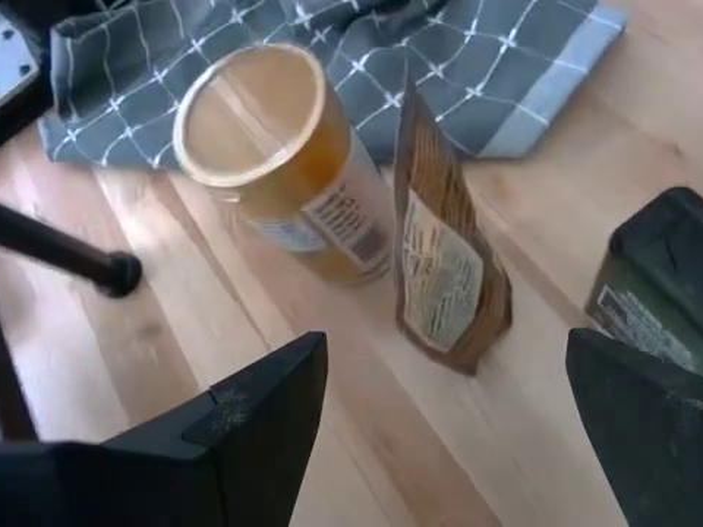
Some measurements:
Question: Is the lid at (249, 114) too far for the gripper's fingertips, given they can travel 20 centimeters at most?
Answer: No.

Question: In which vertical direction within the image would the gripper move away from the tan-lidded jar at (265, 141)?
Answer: Down.

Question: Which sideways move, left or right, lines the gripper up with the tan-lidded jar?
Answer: Left.

